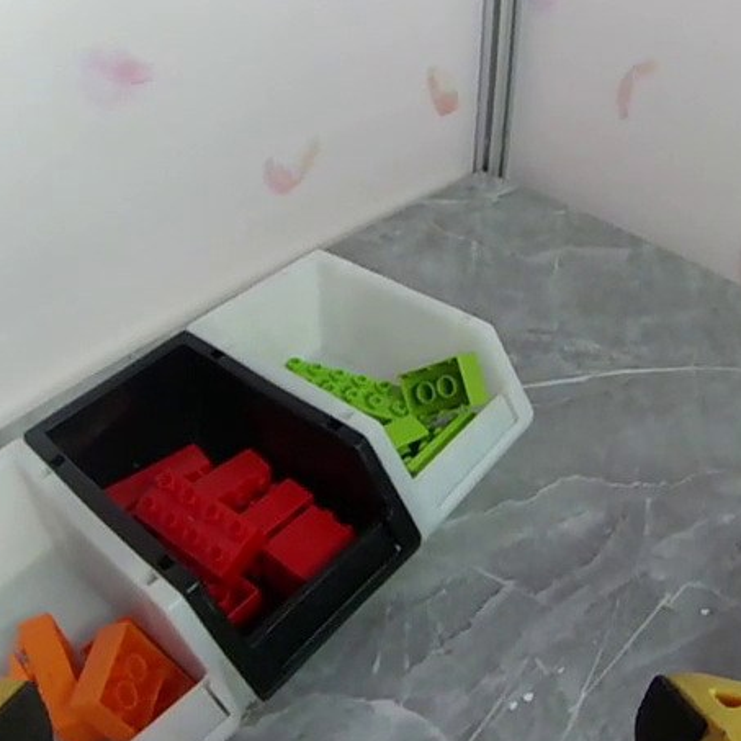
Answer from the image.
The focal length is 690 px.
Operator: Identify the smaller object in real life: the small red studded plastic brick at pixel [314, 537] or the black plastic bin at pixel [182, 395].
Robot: small red studded plastic brick
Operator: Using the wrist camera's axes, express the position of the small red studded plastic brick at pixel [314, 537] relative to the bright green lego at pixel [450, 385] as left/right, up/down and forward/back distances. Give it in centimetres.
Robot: left: 8, down: 8 and back: 7
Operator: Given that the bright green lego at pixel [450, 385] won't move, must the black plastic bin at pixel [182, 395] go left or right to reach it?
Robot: right
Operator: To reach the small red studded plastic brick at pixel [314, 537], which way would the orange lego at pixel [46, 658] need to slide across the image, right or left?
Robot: right
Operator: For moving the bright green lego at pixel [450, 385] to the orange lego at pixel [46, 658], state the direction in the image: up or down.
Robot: down
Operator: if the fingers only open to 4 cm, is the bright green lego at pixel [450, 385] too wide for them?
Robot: No.
